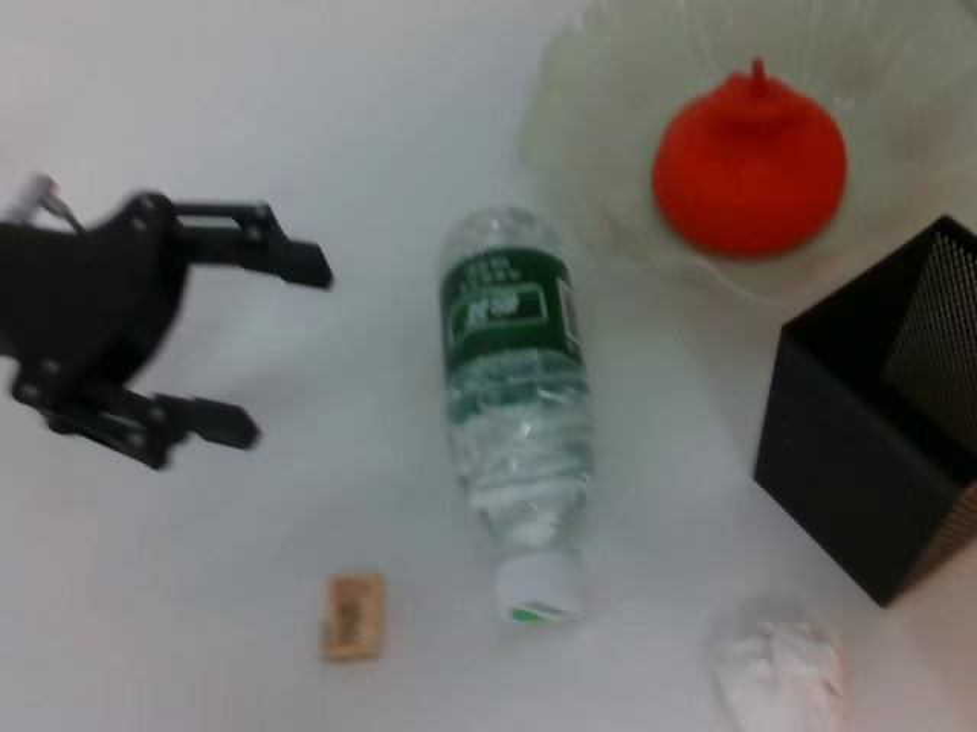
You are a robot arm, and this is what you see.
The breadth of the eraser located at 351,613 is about 2.5 centimetres.
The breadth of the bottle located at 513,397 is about 5.8 centimetres.
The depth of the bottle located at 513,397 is 35.5 centimetres.
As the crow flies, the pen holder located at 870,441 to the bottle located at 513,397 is 13.0 centimetres.
